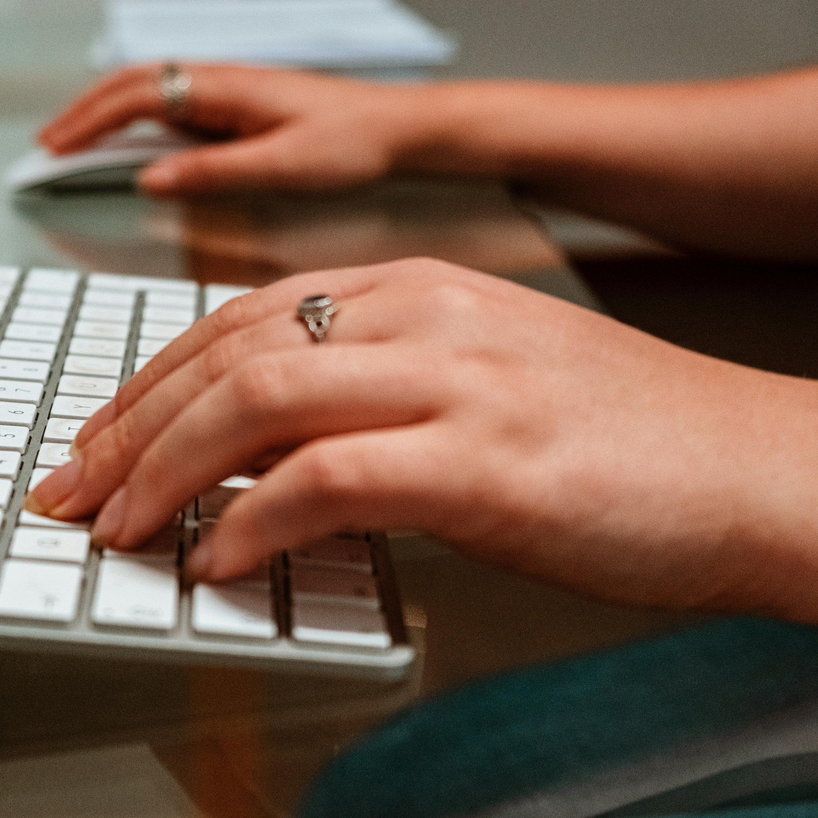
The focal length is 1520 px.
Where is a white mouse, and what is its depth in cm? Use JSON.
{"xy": [98, 159], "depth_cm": 56.8}
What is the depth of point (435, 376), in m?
0.318
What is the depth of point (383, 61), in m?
0.748
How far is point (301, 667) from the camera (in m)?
0.302
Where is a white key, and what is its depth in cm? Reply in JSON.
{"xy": [339, 624], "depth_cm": 30.7}
